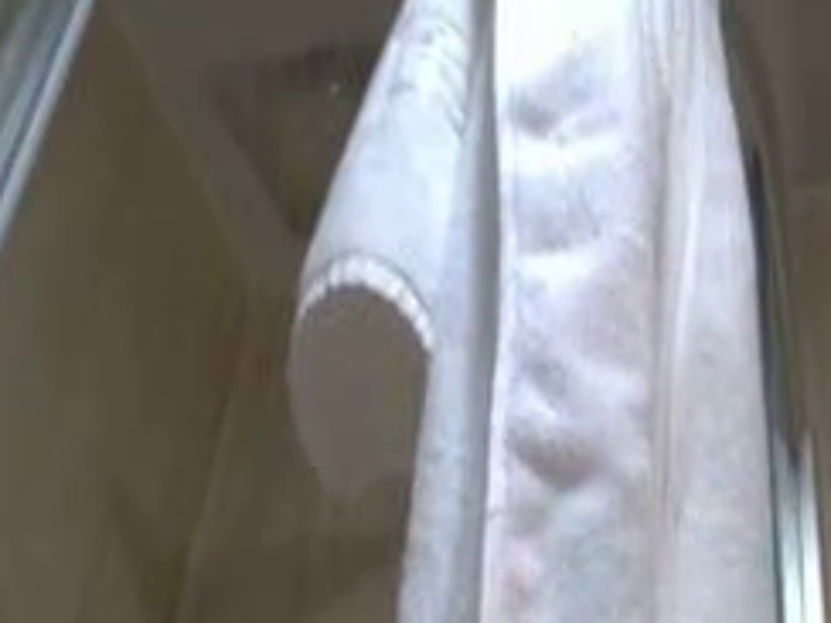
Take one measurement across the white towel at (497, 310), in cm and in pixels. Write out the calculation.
Physical size ≈ 27.3 cm
Edges: (295, 328), (756, 287)
Apparent size = √((756 − 295)² + (328 − 287)²) = 463 px
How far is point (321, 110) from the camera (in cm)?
125.4
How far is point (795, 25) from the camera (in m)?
1.45
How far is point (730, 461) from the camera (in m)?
0.64
